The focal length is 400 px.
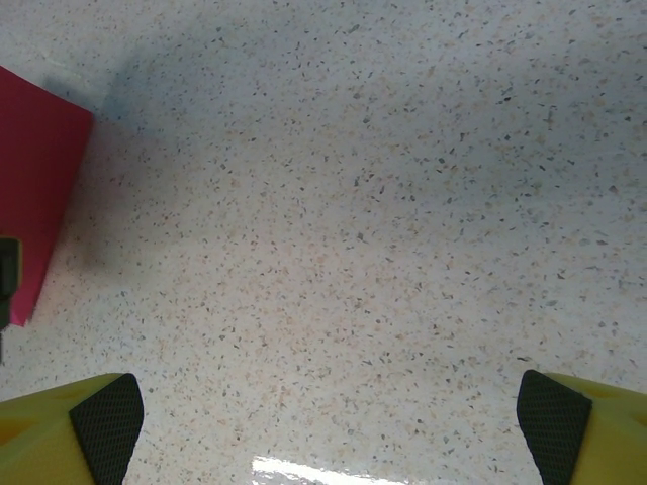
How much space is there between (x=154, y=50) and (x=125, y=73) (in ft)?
0.109

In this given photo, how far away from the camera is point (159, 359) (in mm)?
272

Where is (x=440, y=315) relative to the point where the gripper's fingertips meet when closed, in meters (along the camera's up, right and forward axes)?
(0.000, 0.057, 0.106)

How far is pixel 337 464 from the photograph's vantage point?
0.211 metres

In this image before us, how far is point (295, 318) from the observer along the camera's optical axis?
0.761 feet

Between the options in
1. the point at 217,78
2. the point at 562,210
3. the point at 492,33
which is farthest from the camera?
the point at 217,78

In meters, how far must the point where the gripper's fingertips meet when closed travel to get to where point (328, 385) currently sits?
0.133

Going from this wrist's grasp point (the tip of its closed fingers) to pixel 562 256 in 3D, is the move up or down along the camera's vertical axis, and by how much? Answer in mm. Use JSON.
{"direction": "up", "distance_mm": 30}

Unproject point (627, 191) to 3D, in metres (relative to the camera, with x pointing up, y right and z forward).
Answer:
(0.024, 0.133, 0.173)

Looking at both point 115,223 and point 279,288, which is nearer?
point 279,288

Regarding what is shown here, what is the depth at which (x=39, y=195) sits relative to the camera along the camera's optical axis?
315mm

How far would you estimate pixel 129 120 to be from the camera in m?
0.314

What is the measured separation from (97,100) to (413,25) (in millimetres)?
268

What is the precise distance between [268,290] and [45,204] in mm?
218

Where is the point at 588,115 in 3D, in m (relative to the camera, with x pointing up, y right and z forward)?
(0.061, 0.123, 0.182)

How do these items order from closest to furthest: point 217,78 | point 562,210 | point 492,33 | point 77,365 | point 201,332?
point 562,210 < point 492,33 < point 201,332 < point 217,78 < point 77,365

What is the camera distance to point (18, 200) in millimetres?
303

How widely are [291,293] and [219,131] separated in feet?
0.412

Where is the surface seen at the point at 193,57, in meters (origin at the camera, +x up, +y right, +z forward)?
(0.141, -0.098, 0.293)

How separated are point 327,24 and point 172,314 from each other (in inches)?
8.51

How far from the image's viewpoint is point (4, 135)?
11.13 inches

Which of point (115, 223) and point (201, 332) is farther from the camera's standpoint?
point (115, 223)

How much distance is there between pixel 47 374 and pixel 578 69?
16.40 inches

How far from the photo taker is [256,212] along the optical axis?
0.253 metres

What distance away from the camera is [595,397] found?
0.245 ft

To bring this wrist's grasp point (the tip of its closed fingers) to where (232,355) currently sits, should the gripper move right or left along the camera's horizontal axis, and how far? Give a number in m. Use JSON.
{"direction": "left", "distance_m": 0.060}
